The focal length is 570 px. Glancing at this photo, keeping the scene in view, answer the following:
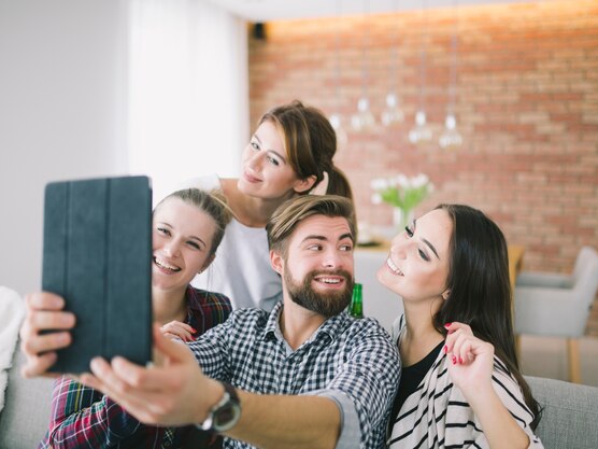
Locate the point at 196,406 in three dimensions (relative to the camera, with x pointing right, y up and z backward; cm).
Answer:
(-14, -25, -78)

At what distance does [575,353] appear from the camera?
12.0ft

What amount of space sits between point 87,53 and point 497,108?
3.51 meters

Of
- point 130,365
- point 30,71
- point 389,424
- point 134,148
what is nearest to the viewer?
point 130,365

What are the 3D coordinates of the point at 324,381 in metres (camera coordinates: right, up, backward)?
(0.06, -0.37, -1.36)

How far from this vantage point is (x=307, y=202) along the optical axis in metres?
1.53

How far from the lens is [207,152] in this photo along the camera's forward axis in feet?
17.6

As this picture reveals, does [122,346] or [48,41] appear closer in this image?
[122,346]

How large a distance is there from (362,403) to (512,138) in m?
4.67

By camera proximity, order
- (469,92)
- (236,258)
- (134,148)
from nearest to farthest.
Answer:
(236,258) < (134,148) < (469,92)

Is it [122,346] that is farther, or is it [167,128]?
[167,128]

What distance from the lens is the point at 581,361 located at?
4.40 meters

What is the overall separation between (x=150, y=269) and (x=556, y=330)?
340 centimetres

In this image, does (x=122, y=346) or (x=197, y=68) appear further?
(x=197, y=68)

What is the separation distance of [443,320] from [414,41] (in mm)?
4550

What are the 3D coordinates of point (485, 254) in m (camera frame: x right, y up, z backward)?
(0.49, -0.08, -1.49)

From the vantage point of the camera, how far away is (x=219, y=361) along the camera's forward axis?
4.72 ft

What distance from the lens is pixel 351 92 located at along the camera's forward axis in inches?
229

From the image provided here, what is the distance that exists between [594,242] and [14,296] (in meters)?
4.63

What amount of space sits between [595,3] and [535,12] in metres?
0.48

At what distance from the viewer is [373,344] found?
4.34 ft

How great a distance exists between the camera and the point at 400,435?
1.33 m

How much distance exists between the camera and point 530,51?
511 cm
